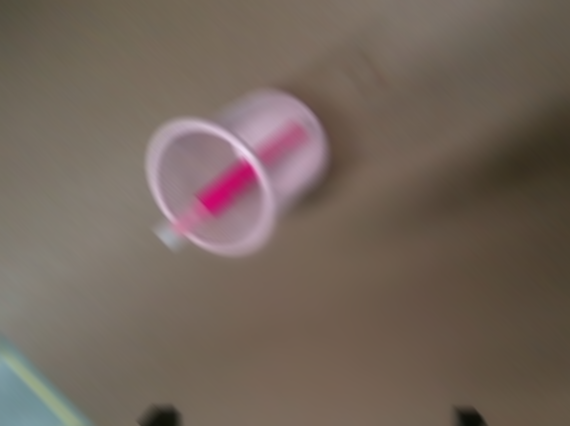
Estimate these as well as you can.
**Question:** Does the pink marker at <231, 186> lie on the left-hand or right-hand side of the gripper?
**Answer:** left

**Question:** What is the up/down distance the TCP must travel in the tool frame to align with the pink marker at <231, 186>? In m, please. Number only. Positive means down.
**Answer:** -0.087

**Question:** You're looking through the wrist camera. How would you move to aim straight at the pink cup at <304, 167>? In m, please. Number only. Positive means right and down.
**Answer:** [-0.019, -0.099]

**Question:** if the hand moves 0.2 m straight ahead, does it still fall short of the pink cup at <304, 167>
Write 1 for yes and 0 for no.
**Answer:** 0

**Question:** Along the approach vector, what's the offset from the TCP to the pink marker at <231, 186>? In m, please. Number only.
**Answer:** 0.135

